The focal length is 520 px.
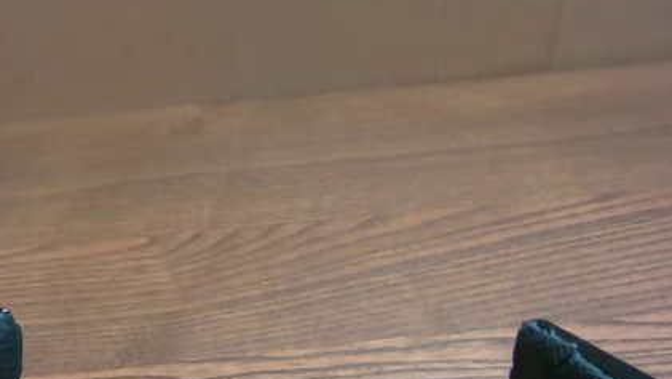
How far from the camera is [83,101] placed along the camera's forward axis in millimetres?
577

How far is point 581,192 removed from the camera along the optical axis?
0.444 meters

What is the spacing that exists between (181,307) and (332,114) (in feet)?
0.994

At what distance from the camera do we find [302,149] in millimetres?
506

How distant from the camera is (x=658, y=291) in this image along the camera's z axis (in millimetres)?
352

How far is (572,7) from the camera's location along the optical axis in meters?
0.624

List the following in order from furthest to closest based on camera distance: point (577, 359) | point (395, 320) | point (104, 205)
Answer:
point (104, 205) > point (395, 320) > point (577, 359)

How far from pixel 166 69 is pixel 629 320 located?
1.594ft

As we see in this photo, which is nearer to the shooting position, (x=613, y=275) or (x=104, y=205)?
(x=613, y=275)

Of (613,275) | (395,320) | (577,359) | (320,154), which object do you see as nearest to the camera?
(577,359)

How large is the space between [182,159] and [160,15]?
0.169 meters

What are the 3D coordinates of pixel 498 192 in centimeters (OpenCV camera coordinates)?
(13.1, 0.2, 44.4)

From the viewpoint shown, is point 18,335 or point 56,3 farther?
point 56,3

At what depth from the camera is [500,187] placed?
0.451 metres

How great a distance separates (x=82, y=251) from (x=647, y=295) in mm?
384

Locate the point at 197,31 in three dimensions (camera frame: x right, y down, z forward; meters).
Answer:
(-0.154, -0.175, 0.551)

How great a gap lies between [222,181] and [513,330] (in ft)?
0.855

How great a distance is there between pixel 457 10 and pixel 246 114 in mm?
266

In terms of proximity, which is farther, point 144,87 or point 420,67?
point 420,67

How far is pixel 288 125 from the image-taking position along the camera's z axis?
21.65 inches

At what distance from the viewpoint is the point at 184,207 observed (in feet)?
1.395

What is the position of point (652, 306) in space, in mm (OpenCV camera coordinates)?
(188, 69, 341)

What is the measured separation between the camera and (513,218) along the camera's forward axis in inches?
16.31
